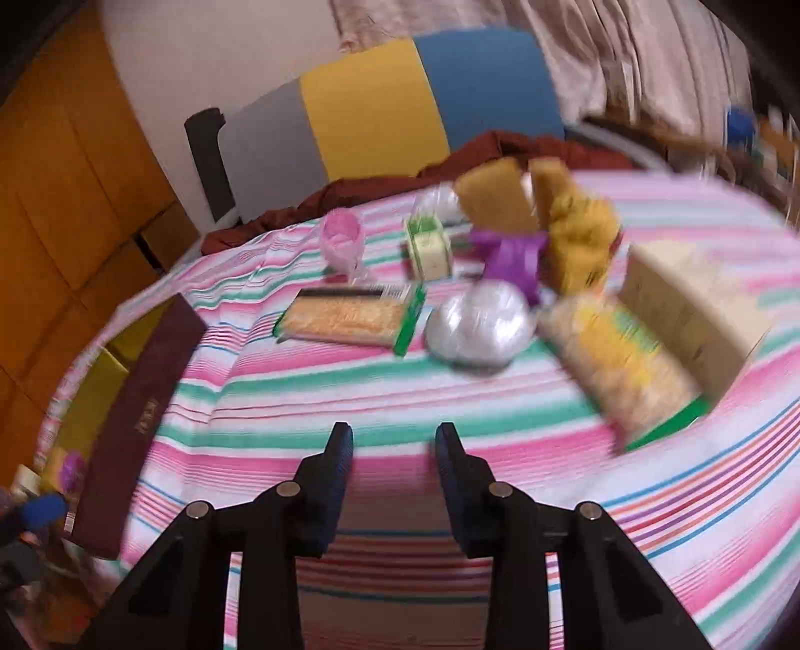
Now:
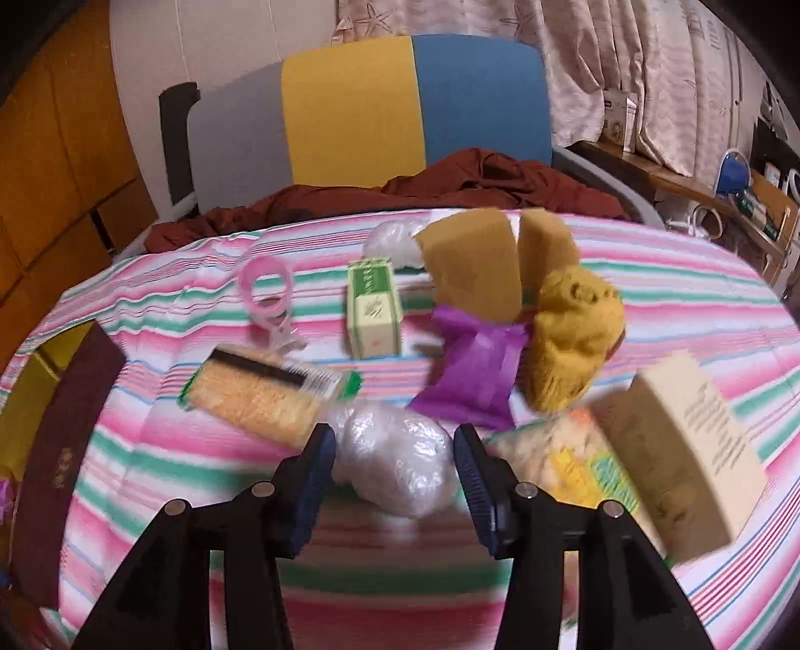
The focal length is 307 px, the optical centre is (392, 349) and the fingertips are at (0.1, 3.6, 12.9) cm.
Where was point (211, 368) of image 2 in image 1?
[300, 301]
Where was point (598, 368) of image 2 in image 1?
[603, 262]
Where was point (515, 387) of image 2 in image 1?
[542, 283]
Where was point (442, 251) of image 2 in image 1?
[470, 191]
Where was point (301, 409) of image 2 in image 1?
[383, 307]
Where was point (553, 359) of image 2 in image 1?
[566, 258]
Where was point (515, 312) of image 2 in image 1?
[534, 229]
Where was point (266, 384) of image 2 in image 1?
[351, 300]
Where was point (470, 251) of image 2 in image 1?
[494, 188]
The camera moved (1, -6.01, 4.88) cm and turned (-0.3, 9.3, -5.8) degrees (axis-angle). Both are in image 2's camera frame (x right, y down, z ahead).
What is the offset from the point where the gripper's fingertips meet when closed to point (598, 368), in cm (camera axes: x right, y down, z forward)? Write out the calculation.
In image 1: (603, 262)
Lens distortion: too large to triangulate
Estimated depth ≈ 14.3 cm
Right of the camera ≈ 11.4 cm
Down from the camera ≈ 1.1 cm
Offset = (right, down, depth) − fingertips = (11.4, 1.1, 14.3) − (0.1, 3.6, 12.9) = (11.3, -2.5, 1.4) cm
Between the fingers? no
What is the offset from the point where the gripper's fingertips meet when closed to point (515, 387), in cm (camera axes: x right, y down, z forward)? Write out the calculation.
In image 1: (542, 283)
Lens distortion: too large to triangulate
Estimated depth ≈ 16.9 cm
Right of the camera ≈ 7.2 cm
Down from the camera ≈ 2.3 cm
Offset = (right, down, depth) − fingertips = (7.2, 2.3, 16.9) − (0.1, 3.6, 12.9) = (7.1, -1.3, 4.0) cm
Between the fingers? no
